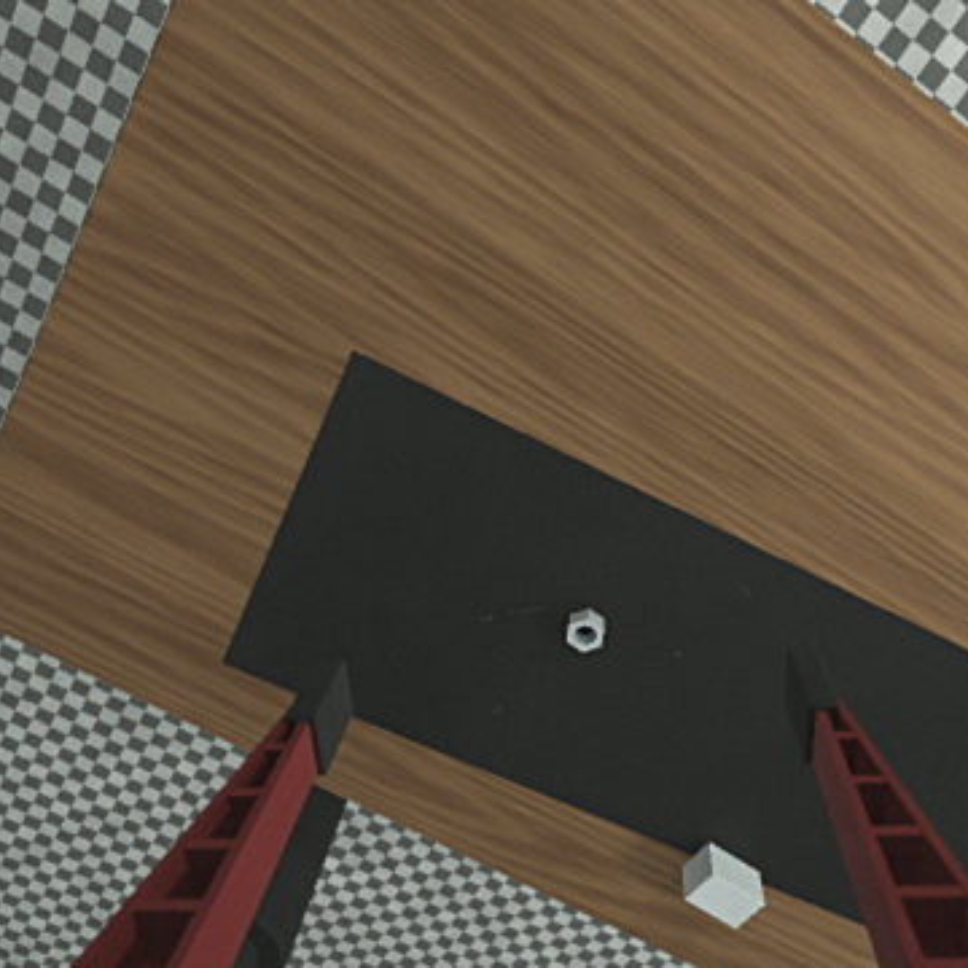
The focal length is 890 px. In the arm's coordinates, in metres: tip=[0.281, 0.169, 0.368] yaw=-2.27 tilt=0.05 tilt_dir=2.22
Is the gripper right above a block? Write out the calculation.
Block: at (721, 885)
Spot straight below the gripper: (595, 320)
Gap right in the picture ≈ 0.066 m
Gap up in the picture ≈ -0.348 m
Picture right, in the arm's axes = (cos(yaw), sin(yaw)) = (cos(-2.27), sin(-2.27)) = (-0.644, -0.765)
Picture up, in the arm's axes = (-sin(yaw), cos(yaw)) = (0.765, -0.644)
Move = gap right · picture right + gap up · picture up = 0.066 · (-0.644, -0.765) + (-0.348) · (0.765, -0.644) = (-0.309, 0.174) m
Goal = tip + move = (0.281, 0.169) + (-0.309, 0.174) = (-0.028, 0.343) m
Length of the move = √((-0.309)² + 0.174²) = 0.355 m
Lined up (within 0.02 m)? 0.355 ≥ 0.02, so no
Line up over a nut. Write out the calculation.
Nut: at (584, 638)
Spot straight below the gripper: (595, 320)
Gap right in the picture ≈ -0.012 m
Gap up in the picture ≈ -0.180 m
Picture right, in the arm's axes = (cos(yaw), sin(yaw)) = (cos(-2.27), sin(-2.27)) = (-0.644, -0.765)
Picture up, in the arm's axes = (-sin(yaw), cos(yaw)) = (0.765, -0.644)
Move = gap right · picture right + gap up · picture up = -0.012 · (-0.644, -0.765) + (-0.180) · (0.765, -0.644) = (-0.130, 0.125) m
Goal = tip + move = (0.281, 0.169) + (-0.130, 0.125) = (0.151, 0.294) m
Length of the move = √((-0.130)² + 0.125²) = 0.180 m
Already lined up (within 0.02 m)? 0.180 ≥ 0.02, so no
